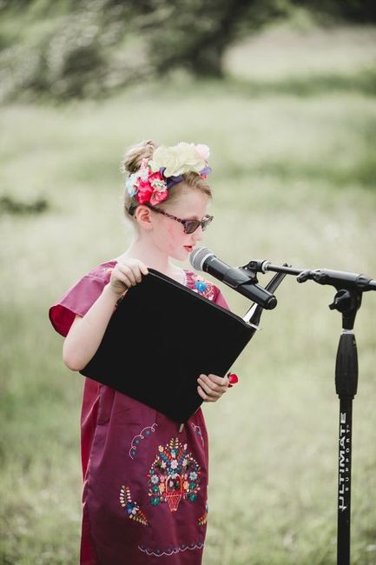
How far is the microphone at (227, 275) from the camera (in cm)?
487.4
